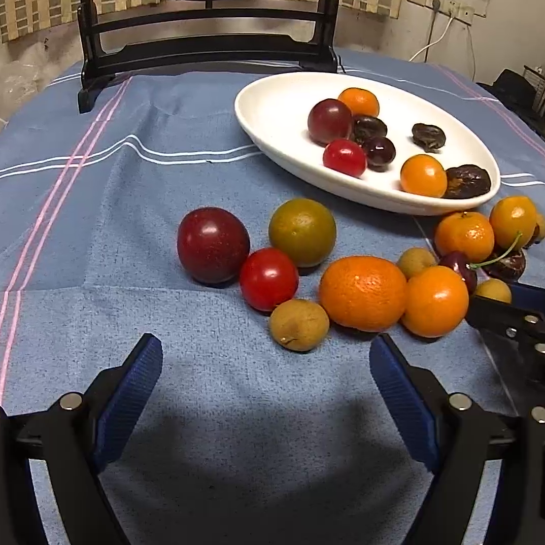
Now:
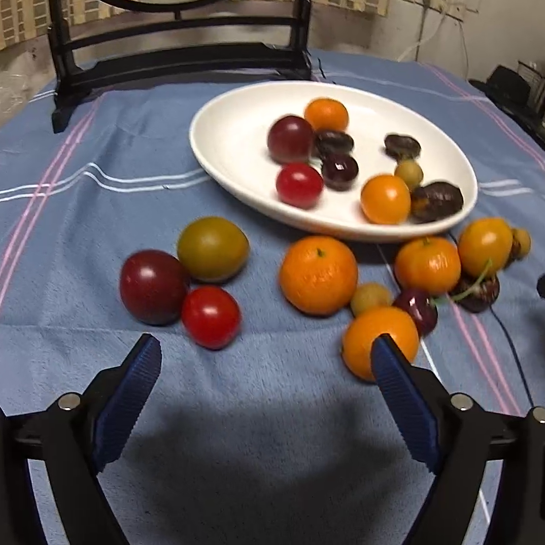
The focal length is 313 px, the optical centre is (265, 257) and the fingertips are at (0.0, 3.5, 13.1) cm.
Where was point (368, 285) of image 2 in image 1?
[415, 251]
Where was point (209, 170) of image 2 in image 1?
[259, 142]
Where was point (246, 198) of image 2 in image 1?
[298, 168]
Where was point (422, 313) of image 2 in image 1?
[465, 276]
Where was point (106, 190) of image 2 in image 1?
[147, 161]
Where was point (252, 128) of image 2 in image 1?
[289, 111]
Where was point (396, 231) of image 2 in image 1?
[438, 203]
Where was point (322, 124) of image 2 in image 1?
[358, 110]
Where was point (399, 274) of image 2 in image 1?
[439, 244]
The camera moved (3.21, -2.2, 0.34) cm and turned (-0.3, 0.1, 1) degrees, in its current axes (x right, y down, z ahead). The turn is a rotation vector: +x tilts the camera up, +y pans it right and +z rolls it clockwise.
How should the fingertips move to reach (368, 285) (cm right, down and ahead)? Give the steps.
In image 1: (415, 251)
Lens distortion: too large to triangulate
Estimated depth ≈ 16.6 cm
Right of the camera ≈ 5.7 cm
Down from the camera ≈ 1.6 cm
From the fingertips = (right, down, depth) - fingertips = (5.7, 1.6, 16.6) - (0.0, 3.5, 13.1) = (5.7, -1.9, 3.5) cm
Between the fingers? no
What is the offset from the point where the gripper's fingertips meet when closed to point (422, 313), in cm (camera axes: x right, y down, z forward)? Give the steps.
In image 1: (465, 276)
Lens distortion: too large to triangulate
Estimated depth ≈ 14.9 cm
Right of the camera ≈ 8.4 cm
Down from the camera ≈ 3.0 cm
From the fingertips = (right, down, depth) - fingertips = (8.4, 3.0, 14.9) - (0.0, 3.5, 13.1) = (8.4, -0.5, 1.8) cm
Between the fingers? no
